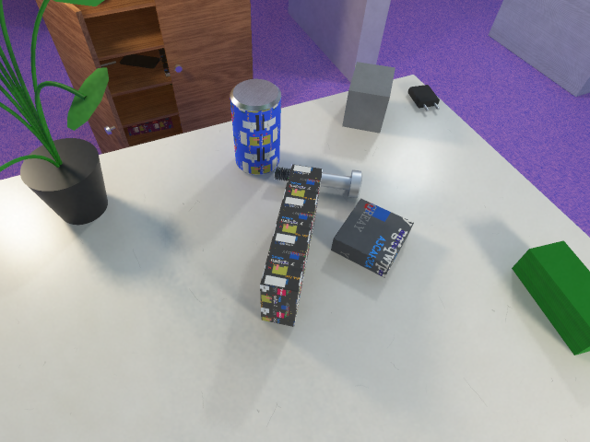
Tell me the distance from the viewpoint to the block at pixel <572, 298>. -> Its depth is about 17.9 inches.
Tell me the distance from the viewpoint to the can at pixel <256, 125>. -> Its depth is about 20.6 inches.
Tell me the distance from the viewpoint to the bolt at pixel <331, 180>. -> Its depth is about 22.3 inches.
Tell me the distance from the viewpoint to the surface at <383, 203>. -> Its depth is about 22.8 inches.
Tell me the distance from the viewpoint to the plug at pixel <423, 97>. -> Its depth is about 28.0 inches.
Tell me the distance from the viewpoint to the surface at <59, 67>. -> Its depth is about 80.2 inches.
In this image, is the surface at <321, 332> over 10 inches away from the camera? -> Yes
